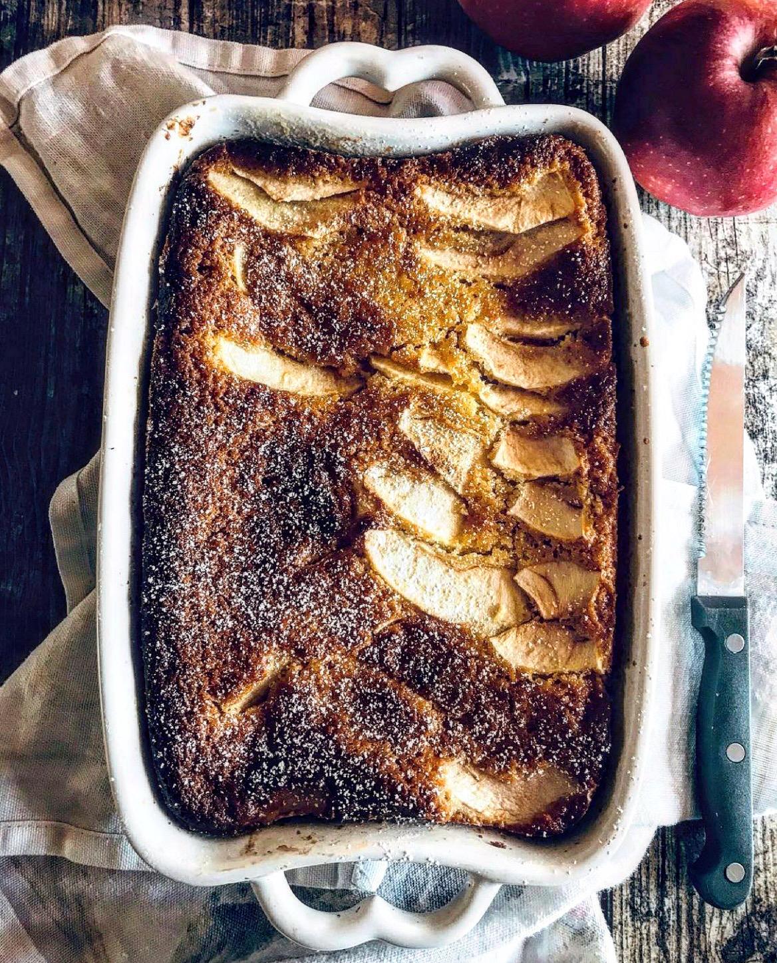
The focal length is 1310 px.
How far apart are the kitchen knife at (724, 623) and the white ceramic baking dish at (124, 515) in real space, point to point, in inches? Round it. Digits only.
9
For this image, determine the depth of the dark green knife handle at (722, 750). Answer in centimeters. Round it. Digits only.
49
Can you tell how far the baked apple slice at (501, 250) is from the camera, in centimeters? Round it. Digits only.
48
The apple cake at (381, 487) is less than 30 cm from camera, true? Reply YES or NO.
NO
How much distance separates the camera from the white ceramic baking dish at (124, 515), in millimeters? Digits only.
453
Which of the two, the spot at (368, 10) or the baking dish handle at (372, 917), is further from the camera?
spot at (368, 10)
